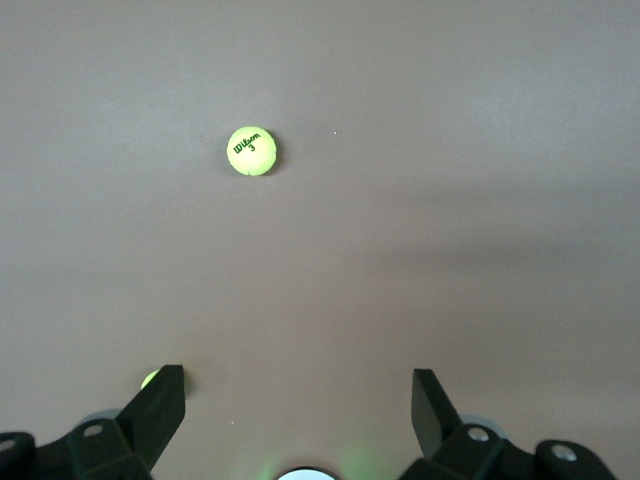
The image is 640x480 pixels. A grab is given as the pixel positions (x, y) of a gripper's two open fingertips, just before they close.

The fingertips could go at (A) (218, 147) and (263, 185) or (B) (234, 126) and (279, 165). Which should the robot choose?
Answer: B

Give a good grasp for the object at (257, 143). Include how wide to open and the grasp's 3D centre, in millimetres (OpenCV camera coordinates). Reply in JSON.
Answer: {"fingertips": [[253, 120], [253, 182]], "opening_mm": 86, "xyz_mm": [-99, -131, 550]}

